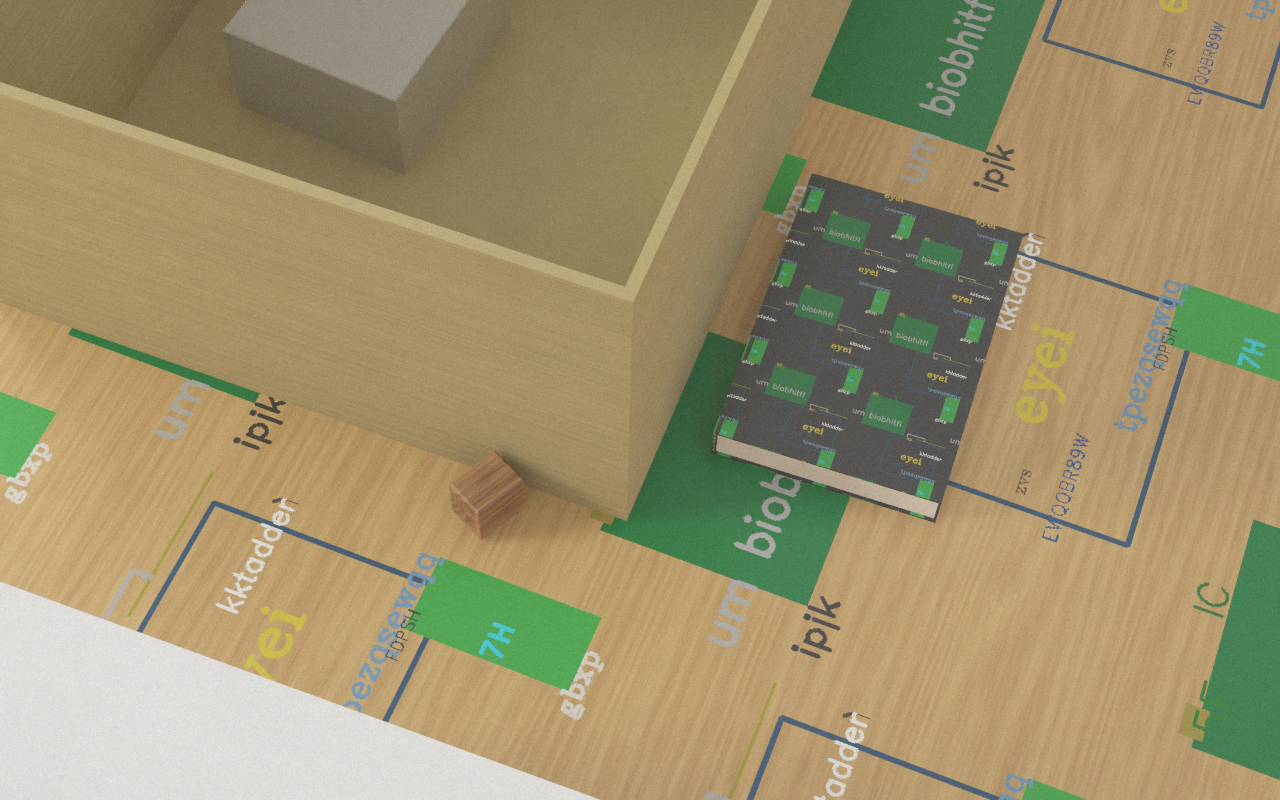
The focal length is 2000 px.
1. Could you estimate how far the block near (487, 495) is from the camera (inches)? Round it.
~43 in.
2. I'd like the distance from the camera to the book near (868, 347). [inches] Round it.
~45 in.
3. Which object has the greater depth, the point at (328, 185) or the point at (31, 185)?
The point at (328, 185).
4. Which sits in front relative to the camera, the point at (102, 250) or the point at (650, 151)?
The point at (102, 250).
